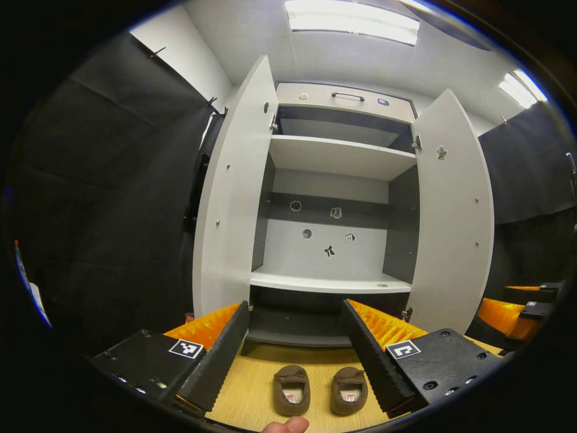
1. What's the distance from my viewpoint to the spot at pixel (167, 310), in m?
0.753 meters
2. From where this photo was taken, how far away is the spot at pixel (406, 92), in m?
1.571 meters
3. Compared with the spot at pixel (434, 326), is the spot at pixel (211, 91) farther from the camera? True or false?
true
